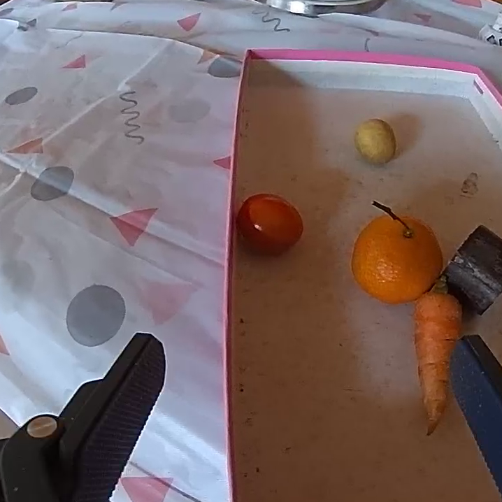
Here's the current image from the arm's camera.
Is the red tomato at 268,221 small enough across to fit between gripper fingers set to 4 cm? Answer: yes
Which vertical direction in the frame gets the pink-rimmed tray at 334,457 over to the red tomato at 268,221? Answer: up
